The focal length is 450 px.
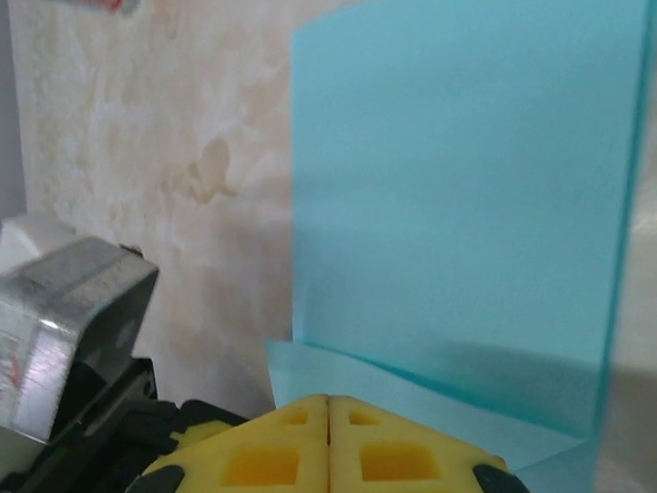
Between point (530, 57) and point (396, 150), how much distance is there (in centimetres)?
4.0

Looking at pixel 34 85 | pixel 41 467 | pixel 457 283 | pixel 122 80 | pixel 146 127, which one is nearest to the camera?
pixel 457 283

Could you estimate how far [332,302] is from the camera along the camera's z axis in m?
0.15

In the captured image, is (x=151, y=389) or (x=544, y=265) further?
(x=151, y=389)

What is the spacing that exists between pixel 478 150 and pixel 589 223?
0.03 metres

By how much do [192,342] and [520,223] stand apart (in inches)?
7.25

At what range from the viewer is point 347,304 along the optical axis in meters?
0.14

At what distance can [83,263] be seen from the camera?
0.12 metres

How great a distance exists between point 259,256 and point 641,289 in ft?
0.42

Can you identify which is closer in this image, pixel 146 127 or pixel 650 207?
pixel 650 207

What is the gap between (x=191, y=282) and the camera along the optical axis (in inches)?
8.95

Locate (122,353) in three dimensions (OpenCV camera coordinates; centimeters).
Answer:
(-6.5, 3.4, 14.0)

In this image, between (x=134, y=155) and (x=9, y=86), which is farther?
(x=9, y=86)

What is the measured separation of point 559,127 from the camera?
92 millimetres

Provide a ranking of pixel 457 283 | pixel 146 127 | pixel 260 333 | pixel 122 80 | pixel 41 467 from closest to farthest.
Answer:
pixel 457 283
pixel 41 467
pixel 260 333
pixel 146 127
pixel 122 80

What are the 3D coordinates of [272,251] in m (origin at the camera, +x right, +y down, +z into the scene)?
(-0.022, 0.002, 0.172)

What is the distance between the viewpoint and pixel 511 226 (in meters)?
0.10

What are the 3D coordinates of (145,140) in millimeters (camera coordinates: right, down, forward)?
(-106, -61, 259)

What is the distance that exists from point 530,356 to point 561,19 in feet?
0.23

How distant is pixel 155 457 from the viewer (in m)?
0.14

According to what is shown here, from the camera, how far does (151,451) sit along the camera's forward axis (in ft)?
0.47

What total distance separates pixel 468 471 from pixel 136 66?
0.28m

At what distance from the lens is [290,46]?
6.07 inches
